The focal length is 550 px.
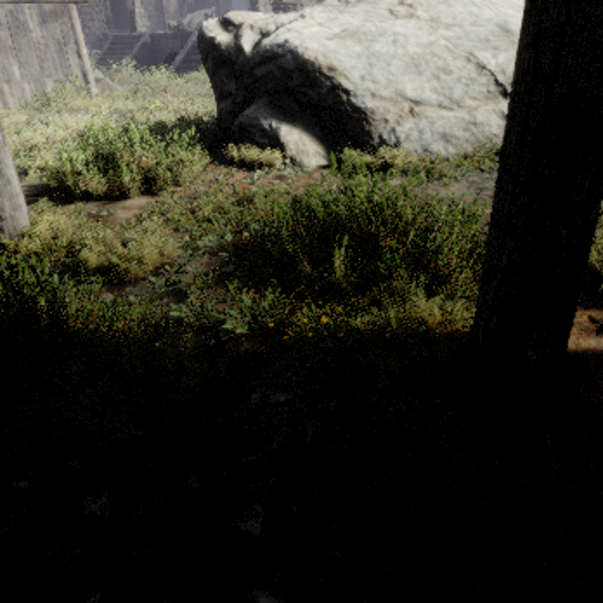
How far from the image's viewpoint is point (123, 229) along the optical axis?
16.2 ft

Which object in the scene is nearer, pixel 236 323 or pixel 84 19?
pixel 236 323

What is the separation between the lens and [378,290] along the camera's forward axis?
377 cm

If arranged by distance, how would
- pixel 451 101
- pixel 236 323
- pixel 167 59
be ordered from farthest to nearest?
pixel 167 59, pixel 451 101, pixel 236 323

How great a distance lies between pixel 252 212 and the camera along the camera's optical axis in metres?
5.10

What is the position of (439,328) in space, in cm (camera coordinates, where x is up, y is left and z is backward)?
(-14, -77, -314)

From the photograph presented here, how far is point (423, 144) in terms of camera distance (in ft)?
21.9

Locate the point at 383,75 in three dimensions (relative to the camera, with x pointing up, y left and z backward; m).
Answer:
(2.95, -1.07, -6.84)

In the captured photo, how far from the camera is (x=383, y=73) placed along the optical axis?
270 inches

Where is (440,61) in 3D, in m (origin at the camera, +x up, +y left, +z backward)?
(3.26, -1.90, -7.06)

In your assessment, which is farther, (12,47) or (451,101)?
(12,47)

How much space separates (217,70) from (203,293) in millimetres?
5490

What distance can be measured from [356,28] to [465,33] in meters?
1.74

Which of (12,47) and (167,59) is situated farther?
(167,59)

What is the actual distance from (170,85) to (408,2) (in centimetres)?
972

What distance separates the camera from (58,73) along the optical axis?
1406 centimetres

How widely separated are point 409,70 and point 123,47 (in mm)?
21556

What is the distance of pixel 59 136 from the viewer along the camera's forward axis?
8.95m

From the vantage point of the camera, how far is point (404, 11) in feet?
26.0

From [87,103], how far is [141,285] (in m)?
10.7

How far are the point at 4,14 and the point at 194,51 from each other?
7648mm

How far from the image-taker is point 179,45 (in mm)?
21230

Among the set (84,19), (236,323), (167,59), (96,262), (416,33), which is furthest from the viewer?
(84,19)
